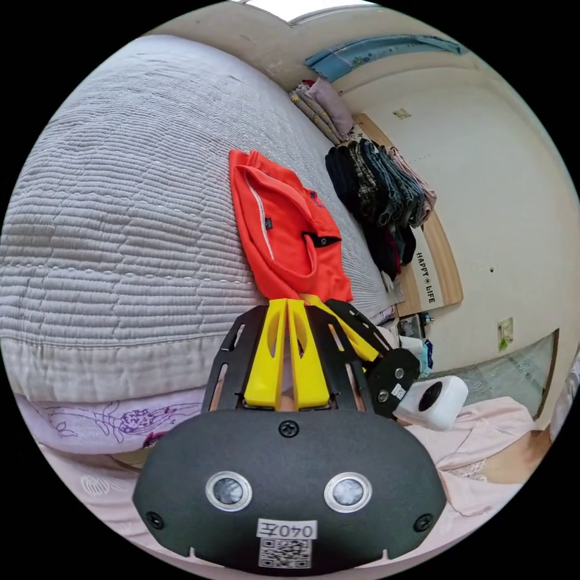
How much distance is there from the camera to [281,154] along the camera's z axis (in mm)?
364

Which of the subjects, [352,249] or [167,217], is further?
[352,249]

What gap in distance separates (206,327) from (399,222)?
932mm

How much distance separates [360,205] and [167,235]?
2.696 ft

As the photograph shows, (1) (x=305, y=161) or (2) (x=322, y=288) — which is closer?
(2) (x=322, y=288)

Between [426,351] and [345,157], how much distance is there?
1268 mm

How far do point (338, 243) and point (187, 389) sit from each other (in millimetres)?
351

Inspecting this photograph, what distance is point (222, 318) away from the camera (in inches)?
6.22

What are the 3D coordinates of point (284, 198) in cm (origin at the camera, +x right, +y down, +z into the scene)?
(-1.3, -14.7, 23.4)

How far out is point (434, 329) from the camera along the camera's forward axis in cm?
98.7

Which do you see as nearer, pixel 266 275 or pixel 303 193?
pixel 266 275

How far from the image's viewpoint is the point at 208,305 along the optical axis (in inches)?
5.89

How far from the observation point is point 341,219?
1.880 ft

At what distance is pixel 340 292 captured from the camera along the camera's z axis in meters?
0.318

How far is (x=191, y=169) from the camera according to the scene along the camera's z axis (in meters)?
0.150

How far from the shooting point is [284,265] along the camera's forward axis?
22.8cm

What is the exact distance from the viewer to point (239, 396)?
6.1 centimetres

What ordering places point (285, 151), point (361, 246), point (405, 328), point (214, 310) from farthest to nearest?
point (405, 328) → point (361, 246) → point (285, 151) → point (214, 310)

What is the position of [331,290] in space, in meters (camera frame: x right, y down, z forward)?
(0.068, -0.008, 0.297)

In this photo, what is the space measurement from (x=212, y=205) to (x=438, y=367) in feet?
5.230

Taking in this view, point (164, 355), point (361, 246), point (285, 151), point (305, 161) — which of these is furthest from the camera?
point (361, 246)

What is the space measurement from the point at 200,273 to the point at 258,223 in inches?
3.71

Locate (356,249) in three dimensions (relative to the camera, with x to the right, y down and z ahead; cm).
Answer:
(24.6, -17.8, 62.0)
